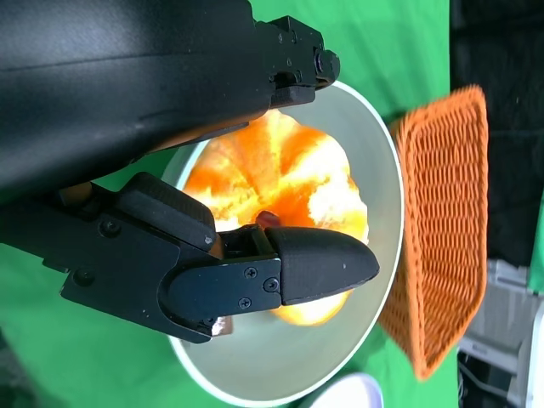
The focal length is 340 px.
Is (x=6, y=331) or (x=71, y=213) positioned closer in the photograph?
(x=71, y=213)

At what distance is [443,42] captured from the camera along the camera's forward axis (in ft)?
1.48

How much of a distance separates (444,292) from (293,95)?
1.477ft

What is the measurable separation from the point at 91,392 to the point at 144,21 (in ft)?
0.82

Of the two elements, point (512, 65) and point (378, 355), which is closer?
point (378, 355)

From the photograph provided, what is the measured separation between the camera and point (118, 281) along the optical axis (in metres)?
0.07

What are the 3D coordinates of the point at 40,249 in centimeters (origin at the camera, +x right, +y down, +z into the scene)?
(-4.5, 0.9, 6.2)

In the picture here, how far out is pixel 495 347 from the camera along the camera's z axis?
1.12 metres

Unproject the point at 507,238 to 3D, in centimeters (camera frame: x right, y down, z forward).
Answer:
(60.4, 8.9, 86.4)

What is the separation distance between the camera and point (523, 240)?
2.761 ft

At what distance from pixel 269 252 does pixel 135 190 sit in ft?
0.11

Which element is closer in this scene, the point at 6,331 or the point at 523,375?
the point at 6,331

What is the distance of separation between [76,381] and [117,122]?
233mm

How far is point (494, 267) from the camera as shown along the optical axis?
36.16 inches

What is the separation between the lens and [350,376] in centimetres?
38.6

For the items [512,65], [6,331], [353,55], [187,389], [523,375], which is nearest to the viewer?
[6,331]

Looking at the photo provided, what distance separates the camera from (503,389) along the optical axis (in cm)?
136.0

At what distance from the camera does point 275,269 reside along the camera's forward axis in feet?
0.25

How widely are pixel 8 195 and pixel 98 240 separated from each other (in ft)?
0.07

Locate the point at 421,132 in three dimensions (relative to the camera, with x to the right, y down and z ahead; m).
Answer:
(0.180, -0.091, 0.417)

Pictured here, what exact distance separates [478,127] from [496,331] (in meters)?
1.03

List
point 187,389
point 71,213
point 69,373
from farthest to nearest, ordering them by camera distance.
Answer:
point 187,389, point 69,373, point 71,213

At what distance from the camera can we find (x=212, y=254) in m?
0.08
